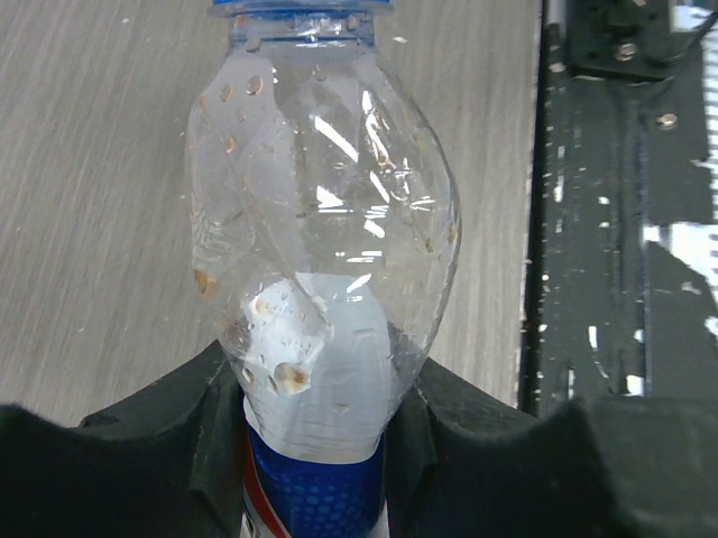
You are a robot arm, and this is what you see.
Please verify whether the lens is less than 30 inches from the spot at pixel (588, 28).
yes
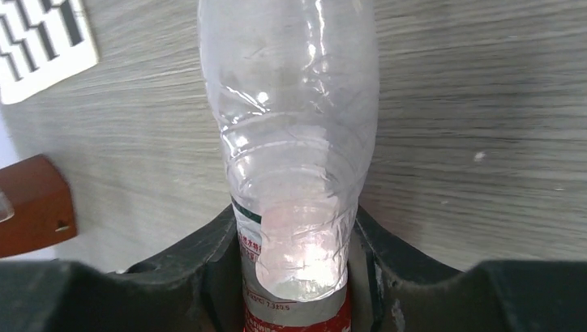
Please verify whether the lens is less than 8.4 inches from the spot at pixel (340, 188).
yes
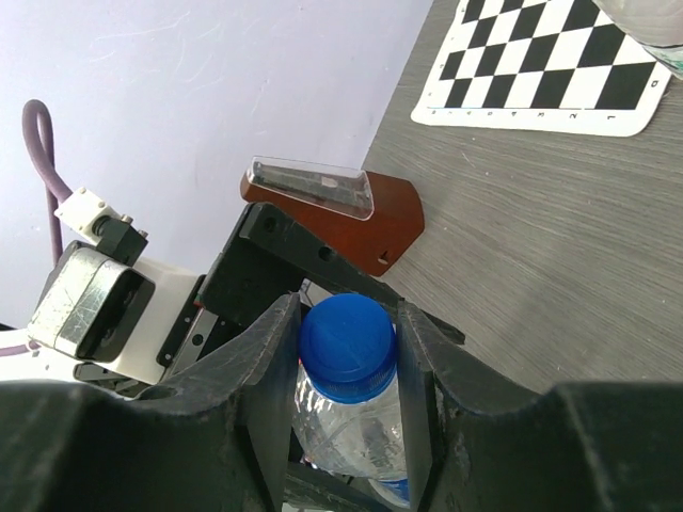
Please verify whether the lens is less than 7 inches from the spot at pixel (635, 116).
no
